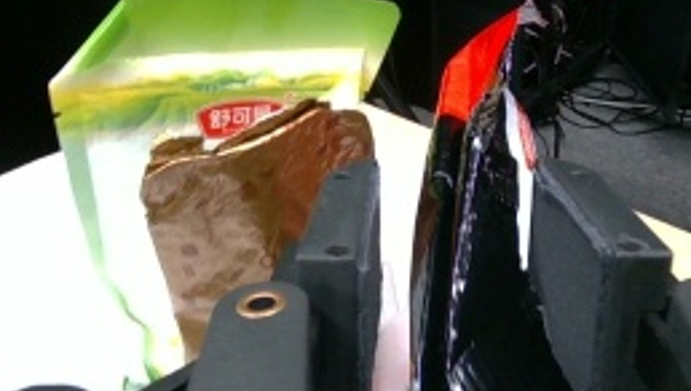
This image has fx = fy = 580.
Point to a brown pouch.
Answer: x=228, y=207
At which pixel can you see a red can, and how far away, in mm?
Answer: The camera can't see the red can from here.
